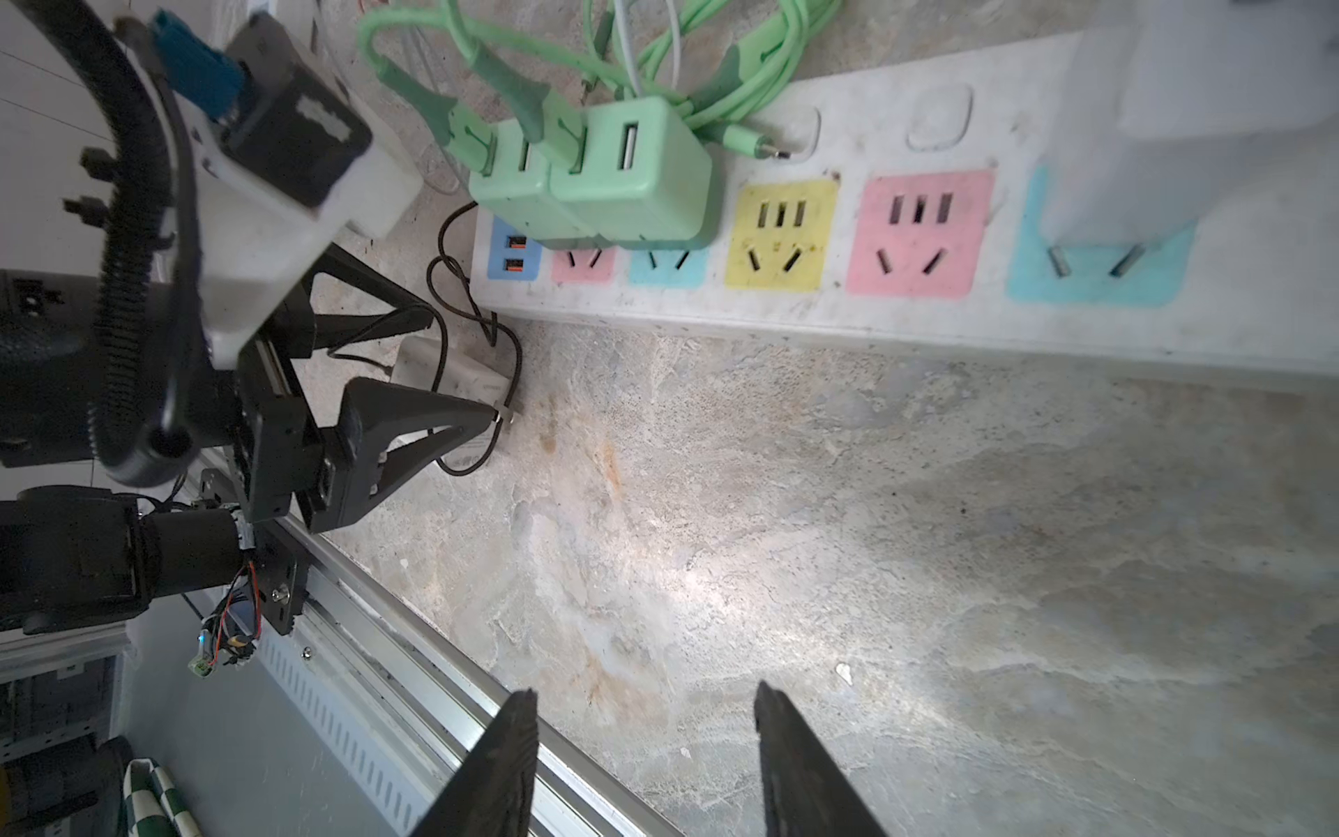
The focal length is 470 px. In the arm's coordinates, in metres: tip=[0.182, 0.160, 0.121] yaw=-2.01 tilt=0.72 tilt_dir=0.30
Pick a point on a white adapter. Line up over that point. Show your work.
White adapter: at (1194, 109)
Going straight down, the gripper lands at: (781, 592)
Gap right in the picture ≈ 0.089 m
Gap up in the picture ≈ 0.100 m
Picture right, in the arm's axes = (cos(yaw), sin(yaw)) = (cos(-2.01), sin(-2.01)) = (-0.425, -0.905)
Picture up, in the arm's axes = (-sin(yaw), cos(yaw)) = (0.905, -0.425)
Move = gap right * picture right + gap up * picture up = 0.089 * (-0.425, -0.905) + 0.100 * (0.905, -0.425) = (0.053, -0.123) m
Goal = tip + move = (0.182, 0.160) + (0.053, -0.123) = (0.235, 0.037) m
Length of the move = sqrt(0.053^2 + (-0.123)^2) = 0.134 m
Already lined up (within 0.02 m)? 0.134 >= 0.02, so no
